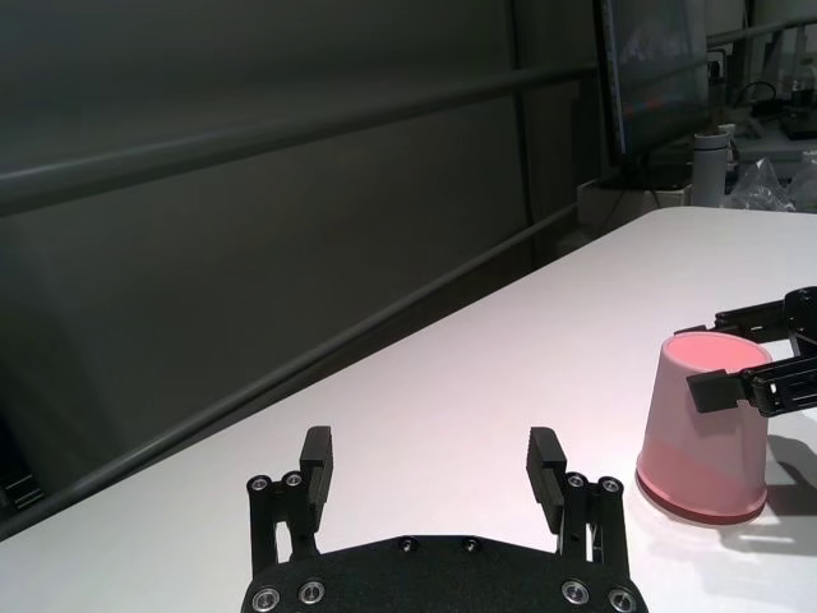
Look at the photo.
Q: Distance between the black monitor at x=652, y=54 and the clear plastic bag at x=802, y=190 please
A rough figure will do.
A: 43 centimeters
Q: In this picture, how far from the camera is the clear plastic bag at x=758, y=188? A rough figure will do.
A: 103 centimeters
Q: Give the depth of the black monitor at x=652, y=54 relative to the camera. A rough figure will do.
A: 110 centimeters
